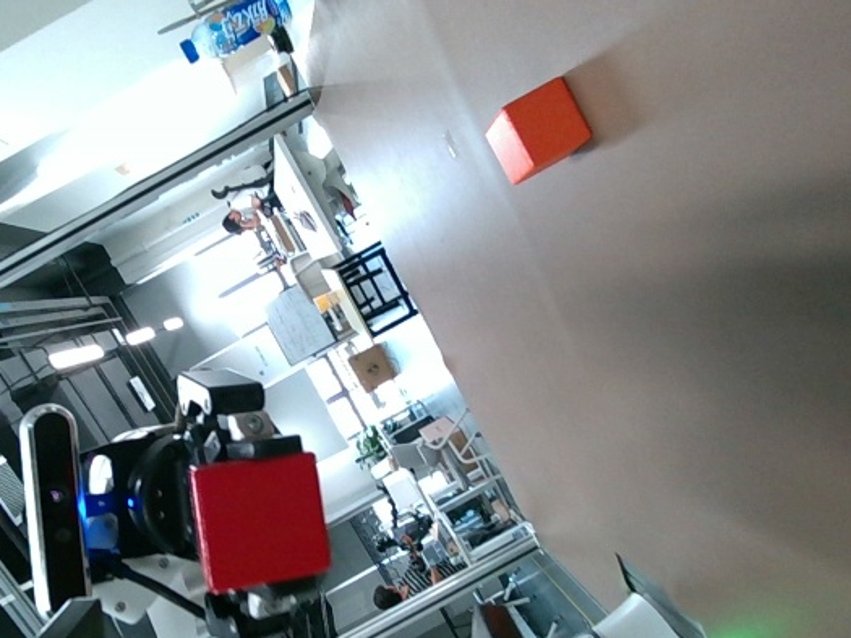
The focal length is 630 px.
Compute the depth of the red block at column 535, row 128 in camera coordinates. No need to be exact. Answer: About 442 millimeters from the camera.
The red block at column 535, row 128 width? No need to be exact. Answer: Just about 67 millimeters.
